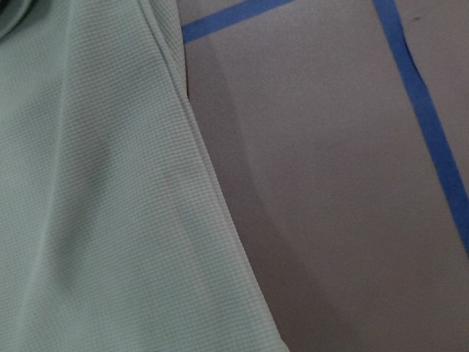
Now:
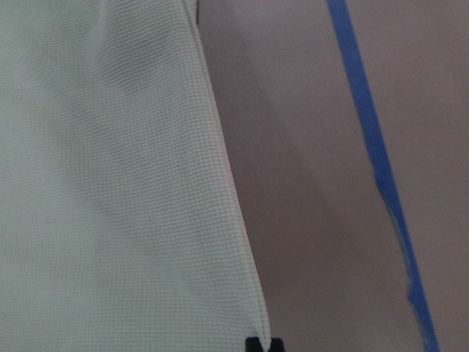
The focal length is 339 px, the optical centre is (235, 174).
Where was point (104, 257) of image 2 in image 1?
out of view
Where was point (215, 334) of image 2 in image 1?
out of view
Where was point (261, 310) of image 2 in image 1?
out of view
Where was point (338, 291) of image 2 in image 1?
out of view
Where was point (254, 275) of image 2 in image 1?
out of view
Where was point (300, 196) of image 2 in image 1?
[393, 324]
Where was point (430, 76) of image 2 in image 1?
out of view
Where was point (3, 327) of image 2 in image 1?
out of view
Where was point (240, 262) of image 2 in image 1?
out of view
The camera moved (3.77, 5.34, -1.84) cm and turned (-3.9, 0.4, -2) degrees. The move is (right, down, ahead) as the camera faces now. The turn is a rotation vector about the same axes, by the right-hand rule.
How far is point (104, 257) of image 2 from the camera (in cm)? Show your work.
Match in image 1: out of view, so can't triangulate
Depth by eye ≈ 19.5 cm
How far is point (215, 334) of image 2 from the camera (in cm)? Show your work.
Match in image 1: out of view, so can't triangulate
Depth by eye ≈ 17.1 cm
